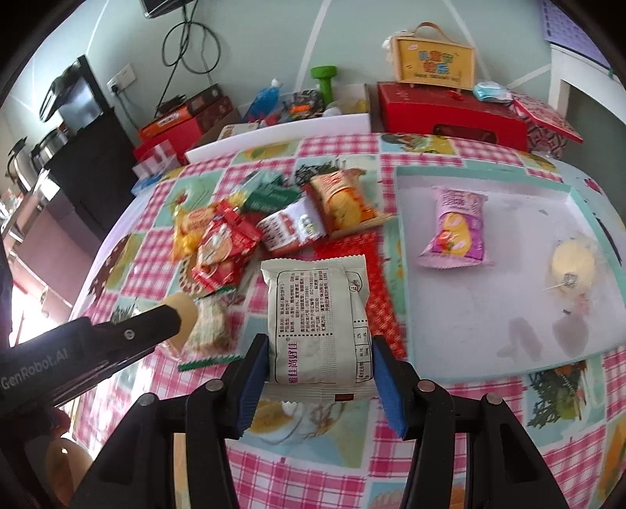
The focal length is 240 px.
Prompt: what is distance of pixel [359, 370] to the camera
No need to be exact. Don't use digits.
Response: Eleven centimetres

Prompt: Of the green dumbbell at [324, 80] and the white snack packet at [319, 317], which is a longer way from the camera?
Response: The green dumbbell

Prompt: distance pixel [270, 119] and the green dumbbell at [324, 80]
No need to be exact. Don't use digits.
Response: Eighteen centimetres

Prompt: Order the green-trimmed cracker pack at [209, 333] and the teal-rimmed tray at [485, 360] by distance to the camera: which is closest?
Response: The teal-rimmed tray

